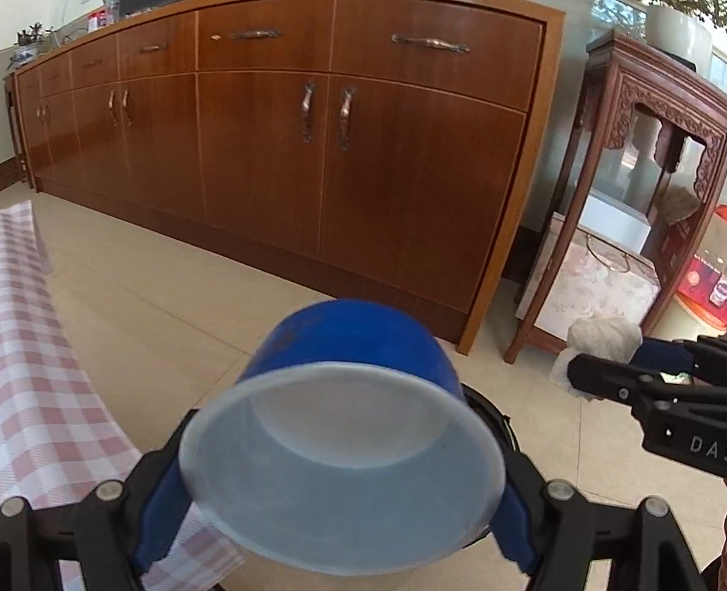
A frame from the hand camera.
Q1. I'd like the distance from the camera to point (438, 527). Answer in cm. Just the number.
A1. 9.4

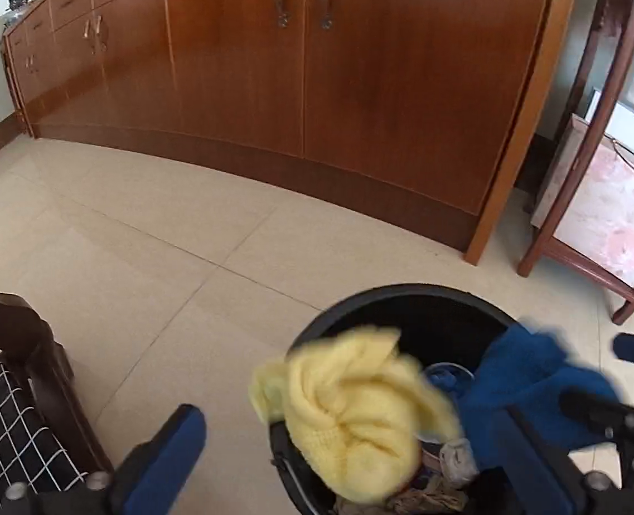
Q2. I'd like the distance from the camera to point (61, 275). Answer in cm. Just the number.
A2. 65.2

